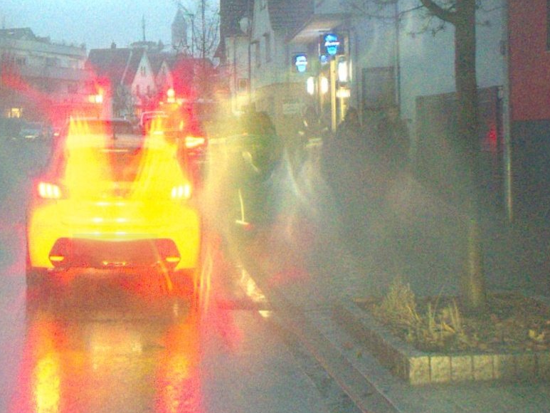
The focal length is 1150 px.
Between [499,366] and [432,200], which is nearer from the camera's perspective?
[499,366]

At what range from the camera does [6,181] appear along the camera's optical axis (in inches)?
408

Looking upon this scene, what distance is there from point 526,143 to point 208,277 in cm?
779

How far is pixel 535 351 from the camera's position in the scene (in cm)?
722

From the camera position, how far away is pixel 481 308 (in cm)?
840

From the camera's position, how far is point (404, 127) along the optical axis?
19188 mm

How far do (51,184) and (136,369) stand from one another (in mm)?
1778

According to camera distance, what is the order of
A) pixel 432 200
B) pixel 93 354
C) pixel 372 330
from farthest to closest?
pixel 432 200
pixel 93 354
pixel 372 330

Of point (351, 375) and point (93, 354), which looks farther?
point (93, 354)

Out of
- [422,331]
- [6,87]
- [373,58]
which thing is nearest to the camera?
[422,331]

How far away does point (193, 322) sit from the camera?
10.6m

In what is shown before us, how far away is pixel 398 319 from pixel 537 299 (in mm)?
1405

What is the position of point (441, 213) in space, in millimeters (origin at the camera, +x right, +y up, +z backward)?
(2472, -94, -17729)

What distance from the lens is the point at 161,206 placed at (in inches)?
414

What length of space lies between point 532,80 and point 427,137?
6034mm

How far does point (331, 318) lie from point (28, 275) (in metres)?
2.96

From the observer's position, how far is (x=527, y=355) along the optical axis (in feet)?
23.6

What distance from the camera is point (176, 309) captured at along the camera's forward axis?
10.5 m

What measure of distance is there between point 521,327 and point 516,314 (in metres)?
0.34

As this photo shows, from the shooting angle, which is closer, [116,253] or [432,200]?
[116,253]

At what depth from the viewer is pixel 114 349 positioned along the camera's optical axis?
10416 mm

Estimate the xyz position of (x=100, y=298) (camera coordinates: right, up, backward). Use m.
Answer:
(-1.57, -0.79, -10.33)

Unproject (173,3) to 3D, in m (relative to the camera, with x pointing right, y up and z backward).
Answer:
(-3.11, 5.99, -35.20)
